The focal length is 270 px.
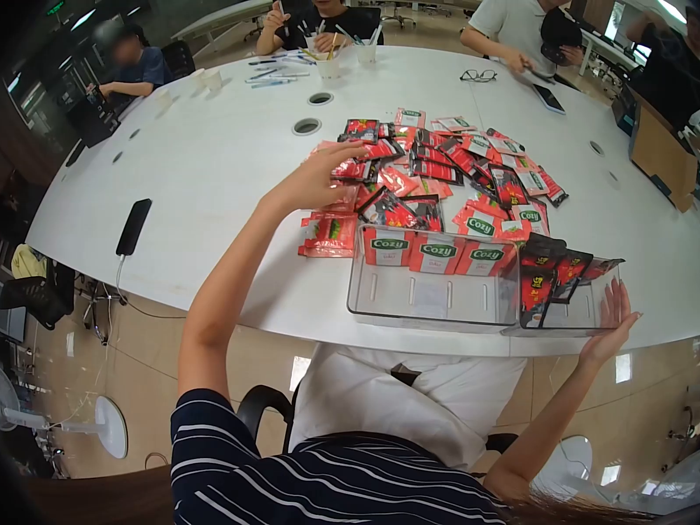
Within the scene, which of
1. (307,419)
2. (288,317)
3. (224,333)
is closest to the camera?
(224,333)

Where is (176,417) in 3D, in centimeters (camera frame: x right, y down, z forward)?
(-17.9, 15.6, 19.6)

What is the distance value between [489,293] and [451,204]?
0.530 ft

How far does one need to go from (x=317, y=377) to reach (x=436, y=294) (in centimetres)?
30.9

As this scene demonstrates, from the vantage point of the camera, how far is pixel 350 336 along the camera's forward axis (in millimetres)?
349

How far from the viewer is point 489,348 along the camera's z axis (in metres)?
0.32

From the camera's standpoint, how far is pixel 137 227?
18.55 inches

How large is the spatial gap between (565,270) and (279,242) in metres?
0.44

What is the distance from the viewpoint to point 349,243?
0.39 meters

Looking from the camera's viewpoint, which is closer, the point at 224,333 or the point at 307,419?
the point at 224,333

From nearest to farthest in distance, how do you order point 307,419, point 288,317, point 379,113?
point 288,317, point 307,419, point 379,113

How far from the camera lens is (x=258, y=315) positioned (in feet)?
1.21

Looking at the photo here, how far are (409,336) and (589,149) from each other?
34.05 inches

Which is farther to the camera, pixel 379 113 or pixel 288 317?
pixel 379 113

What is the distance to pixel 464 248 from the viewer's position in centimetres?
31.8

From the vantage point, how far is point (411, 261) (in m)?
0.36

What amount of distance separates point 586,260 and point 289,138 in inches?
23.55

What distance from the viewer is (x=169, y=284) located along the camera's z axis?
1.309 ft

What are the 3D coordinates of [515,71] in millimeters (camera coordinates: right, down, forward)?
(534, -640, 588)

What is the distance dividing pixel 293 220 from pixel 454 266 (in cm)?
26.4

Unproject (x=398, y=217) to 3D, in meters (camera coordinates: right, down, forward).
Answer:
(0.074, -0.068, 0.399)

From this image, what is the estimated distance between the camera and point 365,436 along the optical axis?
43.5 cm
